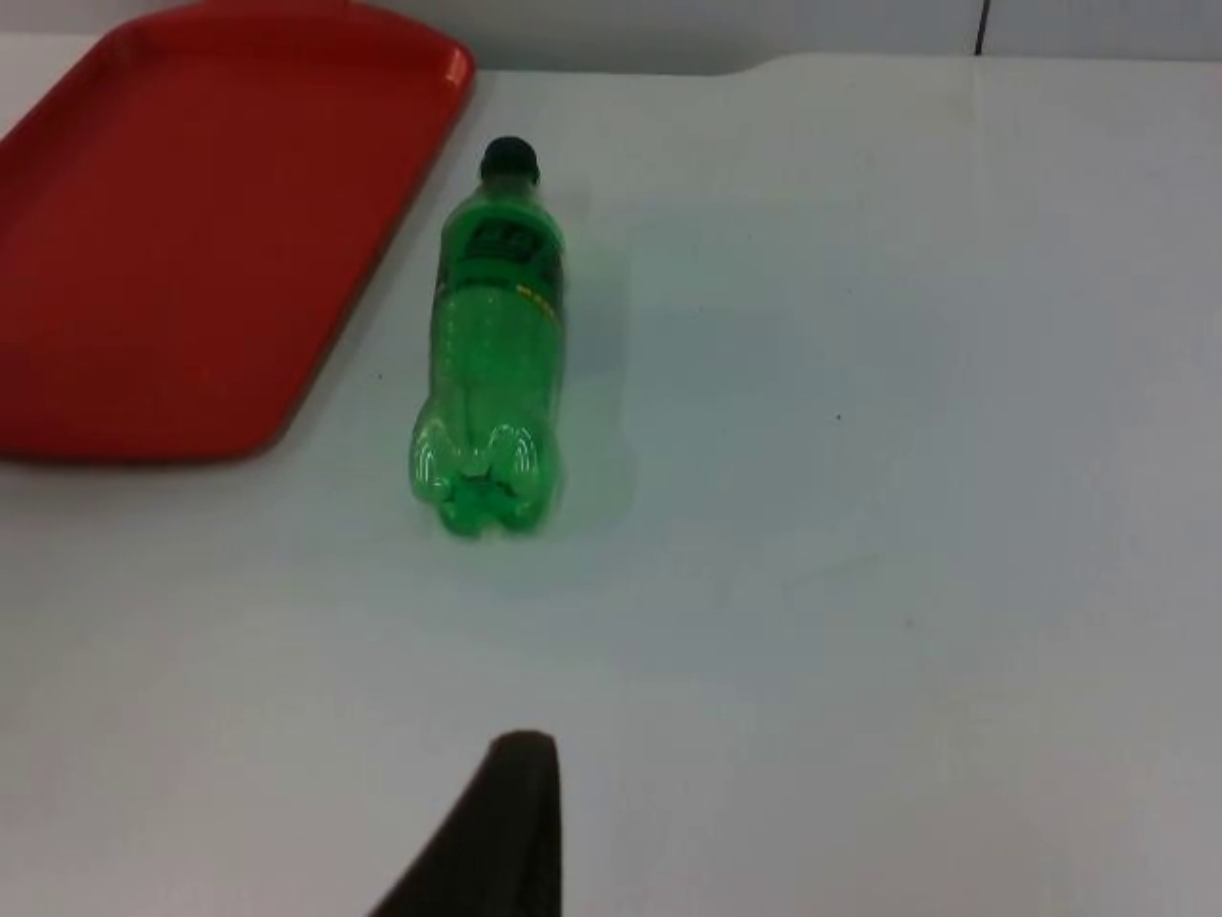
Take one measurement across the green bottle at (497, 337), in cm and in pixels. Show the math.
True span ~ 5.7 cm
Endpoints: (432, 335), (562, 339)
Span in pixels = sqrt((562 - 432)**2 + (339 - 335)**2) = 130 px
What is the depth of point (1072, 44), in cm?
69.9
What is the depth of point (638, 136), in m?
0.682
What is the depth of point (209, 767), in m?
0.434
